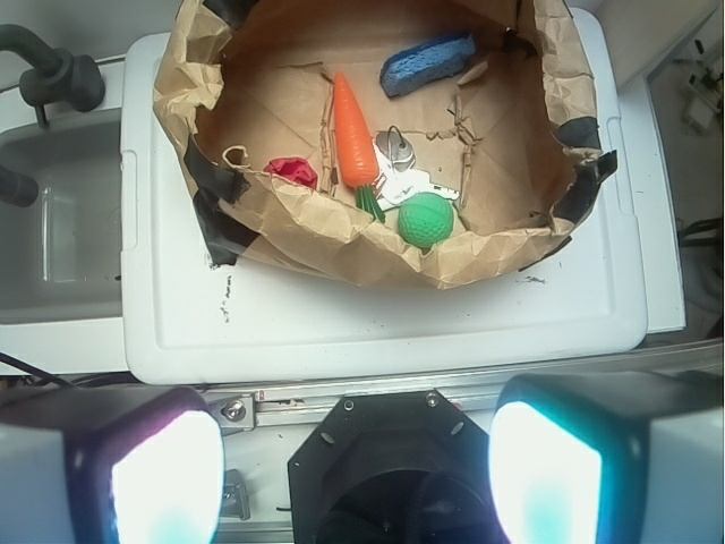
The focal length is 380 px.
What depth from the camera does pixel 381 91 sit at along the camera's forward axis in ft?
0.974

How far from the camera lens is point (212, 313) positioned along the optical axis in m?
0.283

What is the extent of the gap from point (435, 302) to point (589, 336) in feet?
0.398

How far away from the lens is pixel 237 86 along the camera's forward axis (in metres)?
0.296

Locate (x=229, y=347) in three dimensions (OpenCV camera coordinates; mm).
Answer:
(-87, 53, 280)

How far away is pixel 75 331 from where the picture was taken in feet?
0.941

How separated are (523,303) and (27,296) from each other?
0.400 meters

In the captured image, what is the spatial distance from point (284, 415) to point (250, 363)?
46 millimetres

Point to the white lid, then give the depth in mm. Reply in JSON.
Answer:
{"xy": [374, 312], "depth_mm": 280}

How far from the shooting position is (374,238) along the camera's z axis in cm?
17.7

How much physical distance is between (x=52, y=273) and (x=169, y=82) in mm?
205

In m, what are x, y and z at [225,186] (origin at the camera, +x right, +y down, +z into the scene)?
(-0.058, -0.045, 0.182)

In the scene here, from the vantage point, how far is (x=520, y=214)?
0.933ft

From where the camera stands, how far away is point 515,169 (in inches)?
11.32

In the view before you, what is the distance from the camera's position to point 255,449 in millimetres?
275
